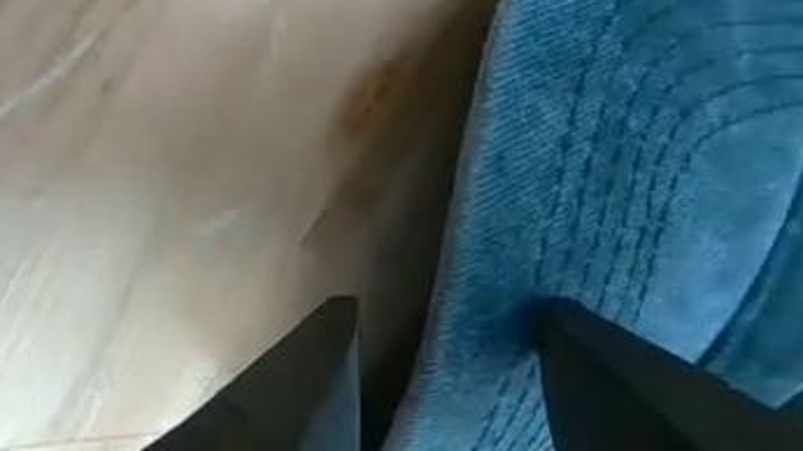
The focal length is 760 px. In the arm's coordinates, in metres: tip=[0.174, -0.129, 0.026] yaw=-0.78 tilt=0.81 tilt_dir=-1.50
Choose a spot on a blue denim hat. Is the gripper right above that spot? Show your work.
Blue denim hat: at (778, 96)
Going straight down, the gripper lands at: (438, 321)
Offset right in the picture ≈ 0.070 m
Offset up in the picture ≈ 0.009 m
Picture right, in the arm's axes = (cos(yaw), sin(yaw)) = (cos(-0.78), sin(-0.78)) = (0.711, -0.703)
Picture up, in the arm's axes = (-sin(yaw), cos(yaw)) = (0.703, 0.711)
Move = offset right · picture right + offset up · picture up = 0.070 · (0.711, -0.703) + 0.009 · (0.703, 0.711) = (0.056, -0.043) m
Goal = tip + move = (0.174, -0.129) + (0.056, -0.043) = (0.230, -0.172) m
Distance to move = √(0.056² + (-0.043)²) = 0.071 m
Lined up (within 0.02 m)? 0.071 ≥ 0.02, so no
